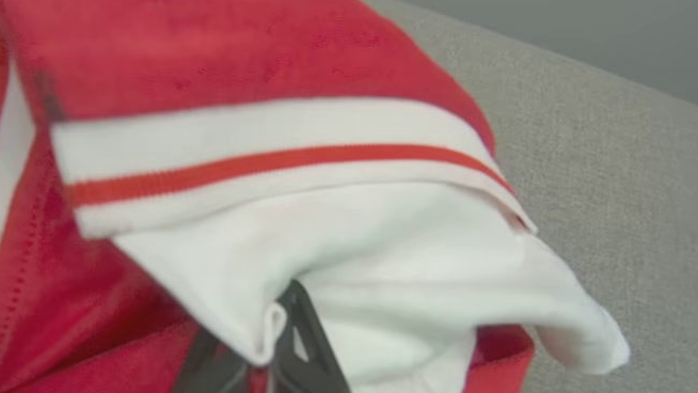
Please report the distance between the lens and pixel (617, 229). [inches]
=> 11.6 inches.
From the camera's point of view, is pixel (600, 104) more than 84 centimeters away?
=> No.
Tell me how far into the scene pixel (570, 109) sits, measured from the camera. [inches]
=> 13.6 inches.
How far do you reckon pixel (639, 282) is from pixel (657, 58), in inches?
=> 13.6 inches.
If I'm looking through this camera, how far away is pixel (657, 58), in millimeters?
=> 547 millimeters.
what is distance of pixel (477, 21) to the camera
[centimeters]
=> 56.6 centimeters.
